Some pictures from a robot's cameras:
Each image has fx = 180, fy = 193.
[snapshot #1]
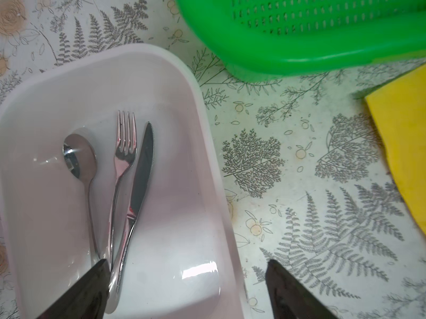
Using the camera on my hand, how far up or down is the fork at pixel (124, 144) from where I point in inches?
up: 0.9 in
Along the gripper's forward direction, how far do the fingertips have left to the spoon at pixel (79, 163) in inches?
4.3 in
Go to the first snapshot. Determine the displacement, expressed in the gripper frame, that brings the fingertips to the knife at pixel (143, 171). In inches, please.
left: 1.7 in, up: 0.1 in, forward: 3.9 in
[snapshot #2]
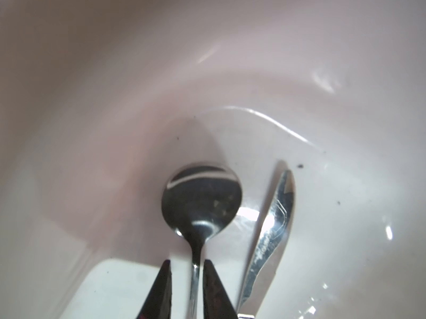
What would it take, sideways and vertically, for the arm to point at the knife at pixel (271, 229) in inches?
right: 1.7 in, up: 0.8 in
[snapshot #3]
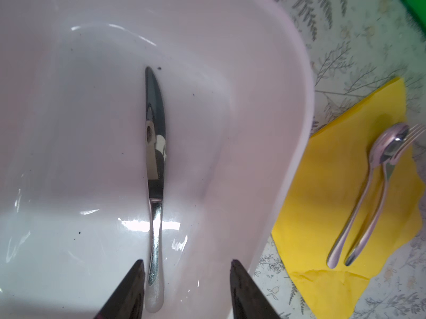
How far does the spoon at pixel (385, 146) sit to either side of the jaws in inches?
right: 8.1 in
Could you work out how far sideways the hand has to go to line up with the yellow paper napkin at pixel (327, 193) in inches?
right: 6.0 in
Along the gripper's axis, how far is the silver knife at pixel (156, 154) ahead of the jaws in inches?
2.6 in
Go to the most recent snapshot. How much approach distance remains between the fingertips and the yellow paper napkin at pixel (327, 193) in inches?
3.8 in
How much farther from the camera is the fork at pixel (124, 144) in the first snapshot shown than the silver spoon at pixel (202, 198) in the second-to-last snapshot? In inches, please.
4.3 in
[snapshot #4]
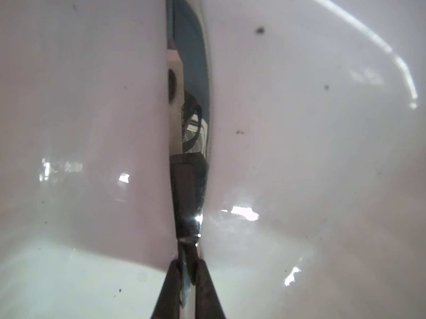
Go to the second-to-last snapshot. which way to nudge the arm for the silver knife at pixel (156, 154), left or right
left
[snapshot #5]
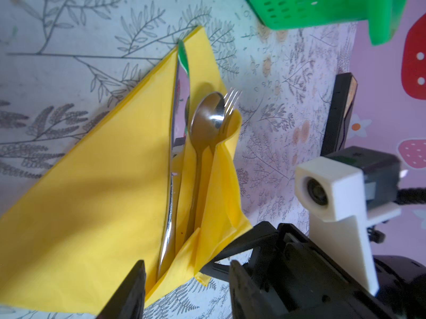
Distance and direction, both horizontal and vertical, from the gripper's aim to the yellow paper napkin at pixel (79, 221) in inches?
left: 2.5 in, up: 0.5 in
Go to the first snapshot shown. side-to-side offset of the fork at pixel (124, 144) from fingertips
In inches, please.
left: 2.5 in
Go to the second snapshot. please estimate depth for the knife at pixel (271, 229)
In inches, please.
3.5 in
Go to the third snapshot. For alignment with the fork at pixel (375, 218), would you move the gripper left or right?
right
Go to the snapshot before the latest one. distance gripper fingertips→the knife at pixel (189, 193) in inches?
1.7 in
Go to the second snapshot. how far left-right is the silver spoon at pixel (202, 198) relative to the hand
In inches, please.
right: 0.3 in
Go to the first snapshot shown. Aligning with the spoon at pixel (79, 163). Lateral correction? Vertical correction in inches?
left: 4.4 in, up: 0.3 in
